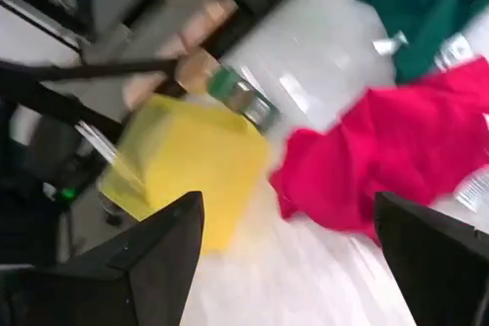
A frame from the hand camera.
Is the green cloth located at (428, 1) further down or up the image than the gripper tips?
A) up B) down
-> A)
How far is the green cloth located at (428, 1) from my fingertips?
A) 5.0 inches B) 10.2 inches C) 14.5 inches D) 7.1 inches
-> C)
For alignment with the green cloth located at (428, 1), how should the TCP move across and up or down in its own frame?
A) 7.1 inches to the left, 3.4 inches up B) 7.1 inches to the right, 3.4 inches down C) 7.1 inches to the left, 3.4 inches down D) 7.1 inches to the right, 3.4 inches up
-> D)
